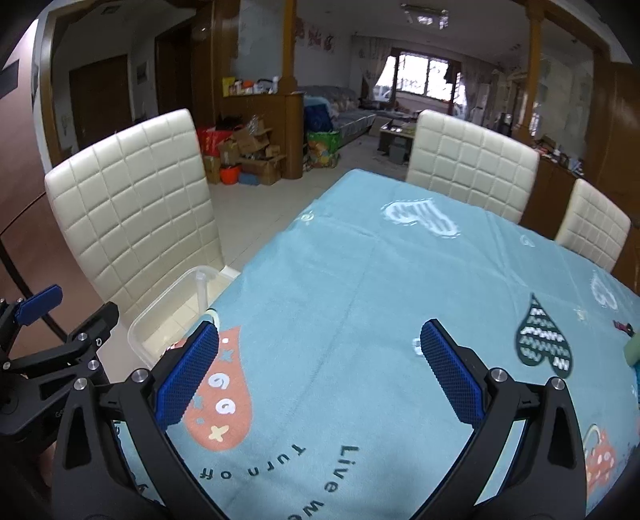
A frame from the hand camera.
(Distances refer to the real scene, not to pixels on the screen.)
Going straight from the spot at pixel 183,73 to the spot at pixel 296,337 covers 379.6 centimetres.
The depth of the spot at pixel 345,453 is 16.6 centimetres.
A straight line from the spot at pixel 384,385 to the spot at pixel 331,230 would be 26.2 centimetres long.
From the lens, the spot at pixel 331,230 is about 40.9 centimetres away.
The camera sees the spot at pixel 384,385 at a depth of 21.9 centimetres.
